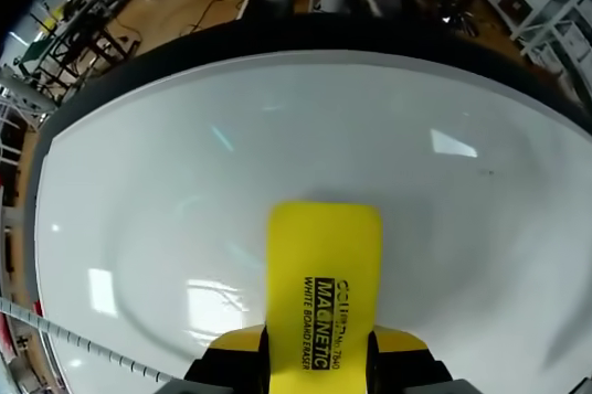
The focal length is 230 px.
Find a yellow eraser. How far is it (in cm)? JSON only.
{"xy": [324, 244], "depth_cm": 9.3}
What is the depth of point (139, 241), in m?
0.125
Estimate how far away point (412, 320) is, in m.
0.121
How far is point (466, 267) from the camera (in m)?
0.122
